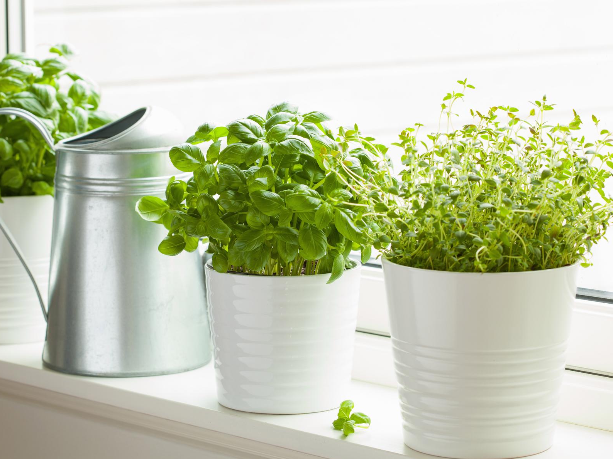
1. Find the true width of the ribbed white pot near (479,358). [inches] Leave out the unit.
5.0
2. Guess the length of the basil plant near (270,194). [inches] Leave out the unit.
7.3
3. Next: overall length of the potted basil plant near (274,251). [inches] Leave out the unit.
8.9
